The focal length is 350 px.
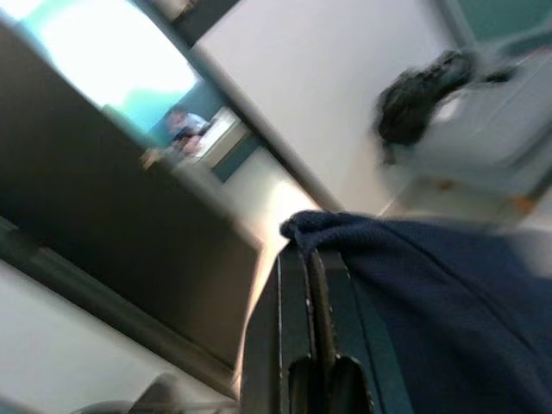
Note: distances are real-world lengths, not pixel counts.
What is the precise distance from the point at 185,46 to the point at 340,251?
103.8 cm

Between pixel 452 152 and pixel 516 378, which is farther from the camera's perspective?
pixel 452 152

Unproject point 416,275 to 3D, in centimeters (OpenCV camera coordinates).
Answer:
(4.1, 2.1, 9.9)

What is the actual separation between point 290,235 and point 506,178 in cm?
93.6

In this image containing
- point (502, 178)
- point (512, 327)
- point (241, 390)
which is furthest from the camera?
point (502, 178)

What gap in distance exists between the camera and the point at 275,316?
77mm

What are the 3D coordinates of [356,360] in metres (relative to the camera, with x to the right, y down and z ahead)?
(0.016, 0.030, 0.067)

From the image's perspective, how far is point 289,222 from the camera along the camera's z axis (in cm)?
10.6

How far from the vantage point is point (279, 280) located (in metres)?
0.086

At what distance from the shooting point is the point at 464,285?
0.320 ft

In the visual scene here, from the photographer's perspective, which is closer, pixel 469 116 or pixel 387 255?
pixel 387 255

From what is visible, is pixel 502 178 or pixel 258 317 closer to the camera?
pixel 258 317

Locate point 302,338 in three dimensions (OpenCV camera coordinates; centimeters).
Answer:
(0.6, 2.8, 7.1)

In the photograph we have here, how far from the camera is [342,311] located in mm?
75

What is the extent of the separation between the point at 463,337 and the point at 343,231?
0.139ft

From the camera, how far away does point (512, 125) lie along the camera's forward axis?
0.815 meters

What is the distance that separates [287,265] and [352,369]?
1.20 inches

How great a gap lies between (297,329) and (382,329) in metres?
0.018

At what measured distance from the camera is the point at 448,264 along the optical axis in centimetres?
10.0

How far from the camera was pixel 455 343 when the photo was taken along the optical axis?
0.094 meters

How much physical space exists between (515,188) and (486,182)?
69 mm

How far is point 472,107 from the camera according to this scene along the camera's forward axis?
914 mm

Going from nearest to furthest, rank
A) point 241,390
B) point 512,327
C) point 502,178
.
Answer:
1. point 241,390
2. point 512,327
3. point 502,178
